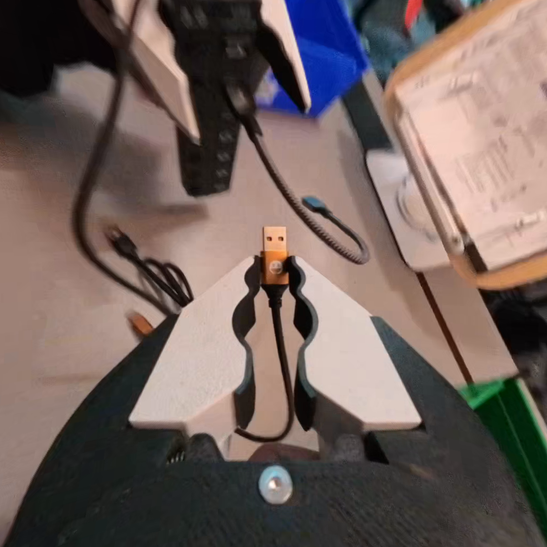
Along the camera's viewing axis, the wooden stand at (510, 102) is 36.4 cm out.
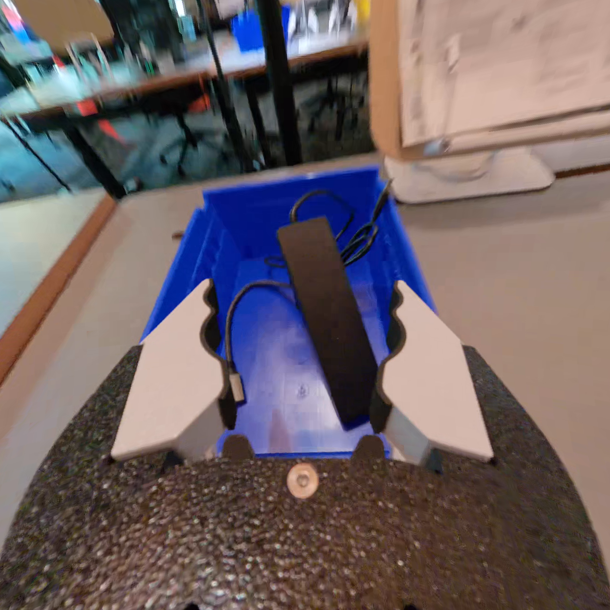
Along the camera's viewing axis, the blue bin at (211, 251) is 30.5 cm out.
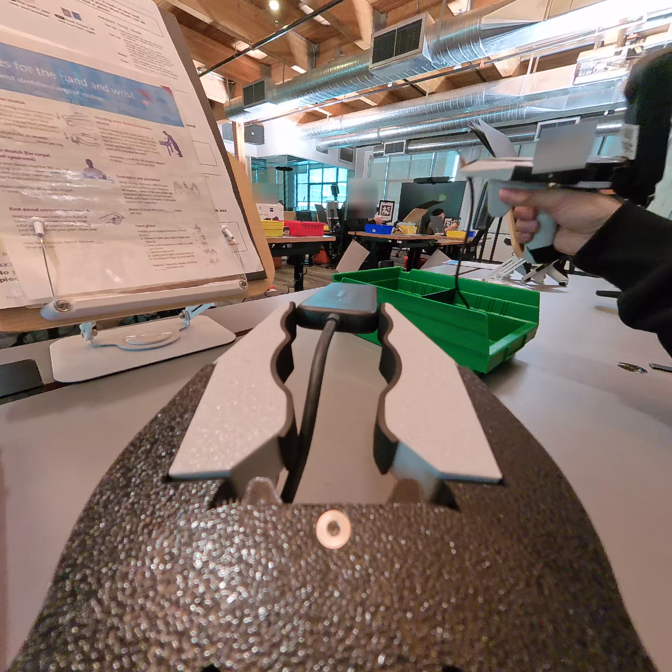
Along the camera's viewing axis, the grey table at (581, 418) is 32.2 cm out.
